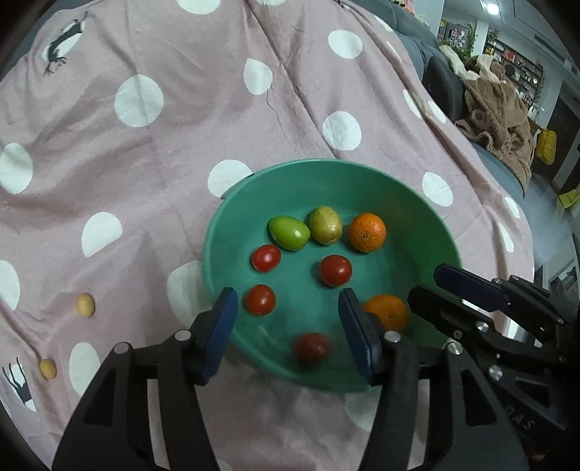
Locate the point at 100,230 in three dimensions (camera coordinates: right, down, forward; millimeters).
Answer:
(-253, -8, 216)

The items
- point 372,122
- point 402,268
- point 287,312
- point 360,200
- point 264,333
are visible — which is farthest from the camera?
point 372,122

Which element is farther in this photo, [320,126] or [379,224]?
[320,126]

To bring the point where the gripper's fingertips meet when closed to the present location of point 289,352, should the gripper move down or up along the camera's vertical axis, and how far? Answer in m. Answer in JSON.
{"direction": "down", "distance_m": 0.060}

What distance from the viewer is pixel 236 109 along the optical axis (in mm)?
302

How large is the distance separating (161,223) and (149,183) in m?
0.08

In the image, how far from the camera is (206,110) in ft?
0.89

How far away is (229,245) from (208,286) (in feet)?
0.20

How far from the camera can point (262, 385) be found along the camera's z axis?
13.8 cm

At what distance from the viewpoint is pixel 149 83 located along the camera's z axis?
0.18m

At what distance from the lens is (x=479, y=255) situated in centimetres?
25.0

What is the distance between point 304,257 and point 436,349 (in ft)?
0.57

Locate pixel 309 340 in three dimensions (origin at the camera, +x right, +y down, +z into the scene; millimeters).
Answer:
(14, 77, 151)

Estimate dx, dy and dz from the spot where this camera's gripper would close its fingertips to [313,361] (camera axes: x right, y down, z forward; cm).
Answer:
(1.7, 5.8, 1.5)

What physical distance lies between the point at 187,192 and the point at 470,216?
45.9cm

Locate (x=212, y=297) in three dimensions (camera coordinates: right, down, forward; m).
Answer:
(-0.045, 0.036, 0.121)

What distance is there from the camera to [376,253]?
9.37 inches

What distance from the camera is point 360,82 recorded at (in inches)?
12.27

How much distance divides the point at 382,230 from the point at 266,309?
0.461ft

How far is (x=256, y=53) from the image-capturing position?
280mm

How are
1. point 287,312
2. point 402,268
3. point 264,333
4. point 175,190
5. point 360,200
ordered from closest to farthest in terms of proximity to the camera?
point 264,333
point 287,312
point 402,268
point 360,200
point 175,190

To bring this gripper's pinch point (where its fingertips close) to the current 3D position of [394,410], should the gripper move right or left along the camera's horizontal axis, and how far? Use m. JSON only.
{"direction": "right", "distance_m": 0.028}

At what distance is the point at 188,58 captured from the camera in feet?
0.66

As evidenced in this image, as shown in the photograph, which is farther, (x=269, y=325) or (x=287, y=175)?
(x=287, y=175)

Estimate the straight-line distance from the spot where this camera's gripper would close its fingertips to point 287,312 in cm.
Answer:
7.4

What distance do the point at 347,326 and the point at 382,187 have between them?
17.0 cm

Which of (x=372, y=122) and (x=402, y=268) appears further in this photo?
(x=372, y=122)
